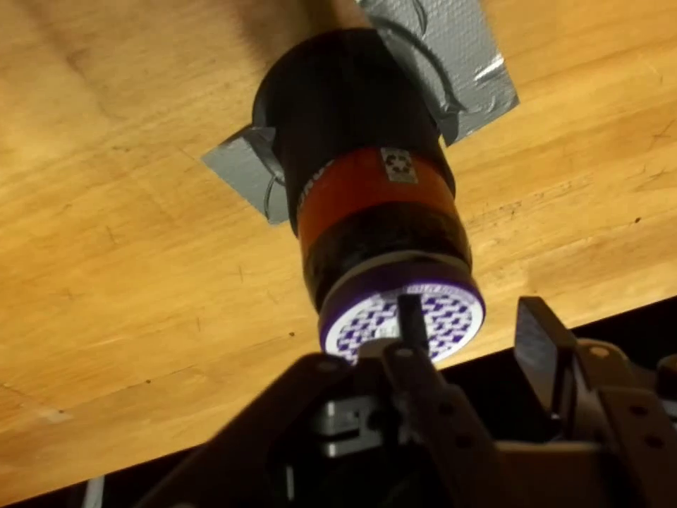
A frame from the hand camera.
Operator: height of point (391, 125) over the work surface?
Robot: Its height is 55 millimetres.
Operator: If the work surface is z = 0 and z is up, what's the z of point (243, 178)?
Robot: Its height is 0 millimetres.
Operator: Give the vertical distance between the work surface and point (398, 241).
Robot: Its height is 118 millimetres.
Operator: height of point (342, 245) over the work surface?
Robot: Its height is 112 millimetres.
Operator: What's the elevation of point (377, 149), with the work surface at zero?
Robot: It's 70 millimetres up.
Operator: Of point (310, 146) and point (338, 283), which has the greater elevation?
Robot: It's point (338, 283).
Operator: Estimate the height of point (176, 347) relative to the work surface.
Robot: Its height is 0 millimetres.
